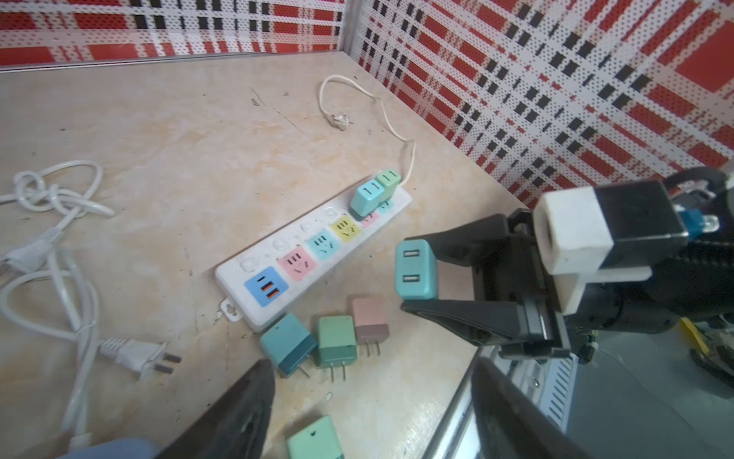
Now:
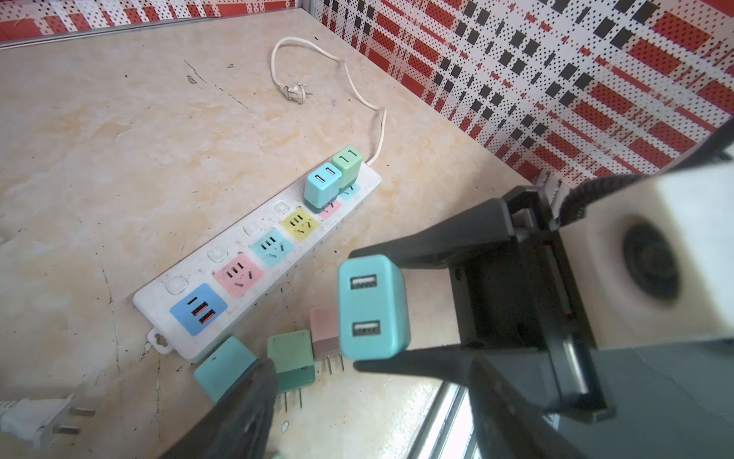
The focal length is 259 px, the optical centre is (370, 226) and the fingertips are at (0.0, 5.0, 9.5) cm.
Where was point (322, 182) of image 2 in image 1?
[369, 194]
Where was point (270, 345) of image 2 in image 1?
[321, 324]
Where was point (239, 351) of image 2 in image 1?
[296, 325]
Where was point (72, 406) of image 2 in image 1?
[165, 351]
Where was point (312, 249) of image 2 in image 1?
[354, 250]
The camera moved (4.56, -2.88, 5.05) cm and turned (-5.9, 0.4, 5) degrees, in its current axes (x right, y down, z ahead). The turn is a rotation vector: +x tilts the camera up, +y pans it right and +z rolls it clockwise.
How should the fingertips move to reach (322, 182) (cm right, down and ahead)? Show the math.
In image 1: (369, 194)
Lens distortion: small
Without the rotation = (369, 194) rotated by (5.9, -0.4, -5) degrees = (363, 167)
Shift in x = 363 - 322 = 41 px
Pixels from centre = 363 - 370 = -7 px
Depth = (focal length * move right - pixels from centre * move ahead) / shift = (259 * 4.56 - (-7) * 5.05) / 41 = (1181.04 - (-35.35)) / 41 = 1216.39 / 41 = 29.7 cm
Right of the camera ~ -5.6 cm
Down from the camera ~ -4.8 cm
From the fingertips = (right, down, depth) - fingertips = (-5.6, -4.8, 29.7) - (0.0, 5.0, 9.5) = (-5.6, -9.8, 20.2) cm
If I closed now, would that point be between the fingertips? no
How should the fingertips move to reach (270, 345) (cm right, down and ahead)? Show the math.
In image 1: (321, 324)
Lens distortion: small
Without the rotation = (321, 324) rotated by (5.9, -0.4, -5) degrees = (328, 298)
Shift in x = 328 - 270 = 58 px
Pixels from centre = 328 - 370 = -42 px
Depth = (focal length * move right - pixels from centre * move ahead) / shift = (259 * 4.56 - (-42) * 5.05) / 58 = (1181.04 - (-212.1)) / 58 = 1393.14 / 58 = 24.0 cm
Right of the camera ~ -9.3 cm
Down from the camera ~ 10.4 cm
From the fingertips = (right, down, depth) - fingertips = (-9.3, 10.4, 24.0) - (0.0, 5.0, 9.5) = (-9.3, 5.4, 14.5) cm
If I closed now, would that point be between the fingertips? no
